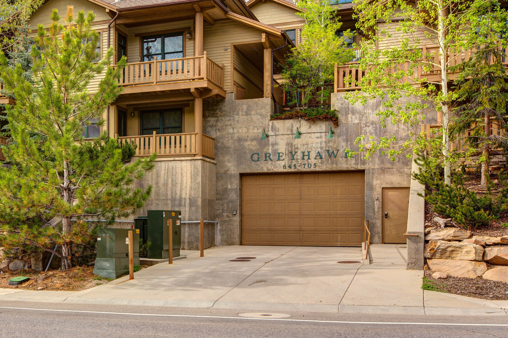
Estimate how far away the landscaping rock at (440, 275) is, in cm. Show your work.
Endpoints: (431, 275), (447, 275)
Real size ~ 33.0 cm
Apparent size = 447 - 431 = 16 px
Focal length ~ 470 px
Depth = focal length * real size / apparent size = 470 * 33.0 / 16 = 969.4 cm
